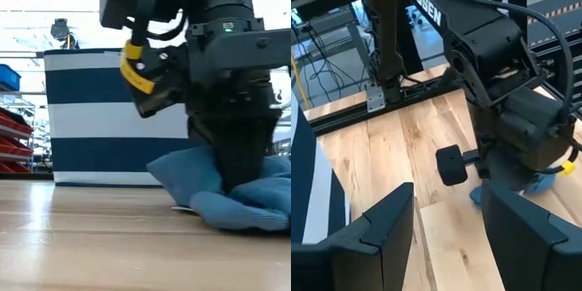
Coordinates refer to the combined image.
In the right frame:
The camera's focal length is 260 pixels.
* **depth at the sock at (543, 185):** 17 in
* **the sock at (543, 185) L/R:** Right
